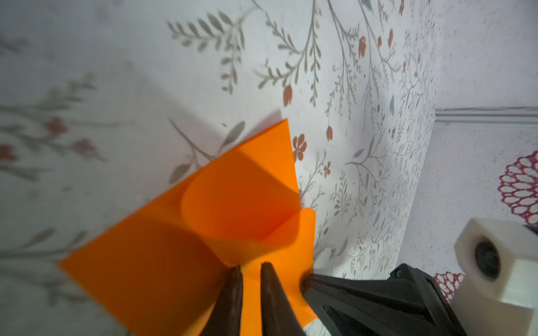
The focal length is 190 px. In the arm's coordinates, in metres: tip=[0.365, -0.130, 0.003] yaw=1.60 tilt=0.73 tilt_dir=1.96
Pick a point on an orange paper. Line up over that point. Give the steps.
Orange paper: pixel (230, 218)
Where the gripper would land: (245, 268)
Error right in the picture ≈ -0.008 m
Error up in the picture ≈ 0.029 m
Picture right, in the arm's axes = (cos(yaw), sin(yaw)) = (cos(1.60), sin(1.60)) = (-0.029, 1.000)
Picture up, in the arm's axes = (-sin(yaw), cos(yaw)) = (-1.000, -0.029)
Move = error right * picture right + error up * picture up = -0.008 * (-0.029, 1.000) + 0.029 * (-1.000, -0.029) = (-0.029, -0.009) m
New position = tip + move = (0.365, -0.130) + (-0.029, -0.009) = (0.336, -0.139) m
Distance to move = sqrt((-0.029)^2 + (-0.009)^2) = 0.030 m
Already lined up (within 0.02 m)? 0.030 >= 0.02, so no
